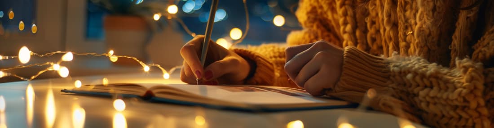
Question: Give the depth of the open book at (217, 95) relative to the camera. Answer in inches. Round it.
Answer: 33 in

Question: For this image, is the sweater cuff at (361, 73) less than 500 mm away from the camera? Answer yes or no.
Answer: no

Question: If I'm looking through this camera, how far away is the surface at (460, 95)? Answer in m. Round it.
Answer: 0.81 m

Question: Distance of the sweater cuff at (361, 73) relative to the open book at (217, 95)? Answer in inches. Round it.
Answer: 8 in

